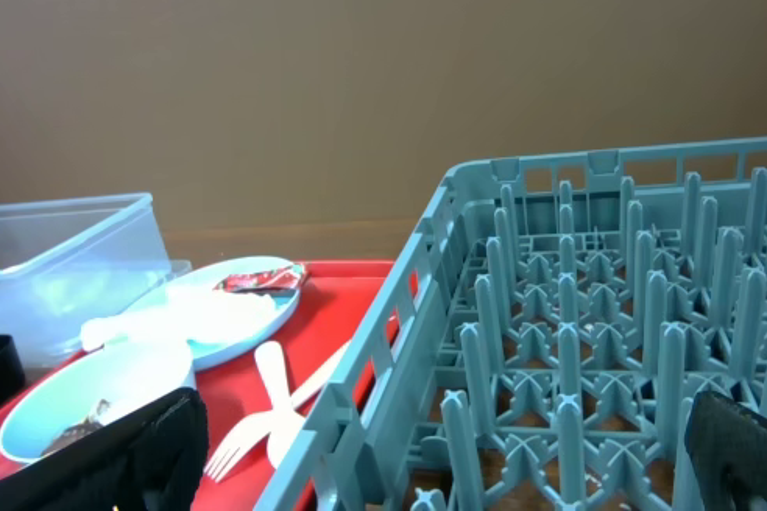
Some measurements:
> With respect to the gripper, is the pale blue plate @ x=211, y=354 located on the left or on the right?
It's left for the pale blue plate @ x=211, y=354.
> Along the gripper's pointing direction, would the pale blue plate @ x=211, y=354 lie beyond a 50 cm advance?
no
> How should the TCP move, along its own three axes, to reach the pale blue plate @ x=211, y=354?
Shift 20.0 cm left, 19.9 cm down and 26.6 cm forward.
